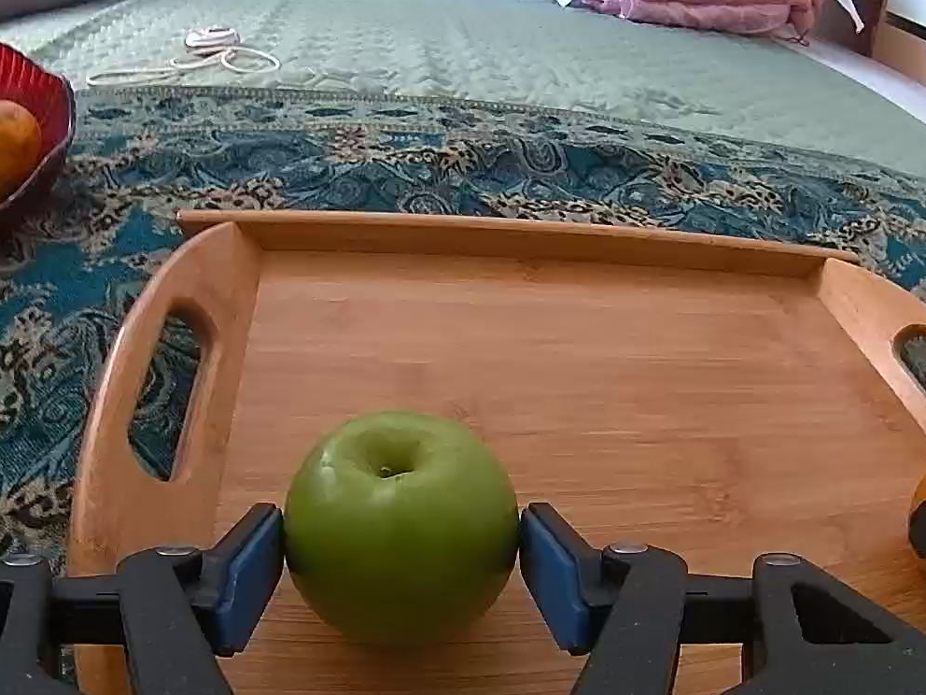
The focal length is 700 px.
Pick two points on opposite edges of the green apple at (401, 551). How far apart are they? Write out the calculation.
Real size: about 5.1 cm
Endpoints: (401, 412), (401, 645)
Size in pixels = 645 - 412 = 233 px
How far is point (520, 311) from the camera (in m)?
0.304
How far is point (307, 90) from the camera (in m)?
0.558
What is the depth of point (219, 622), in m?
0.092
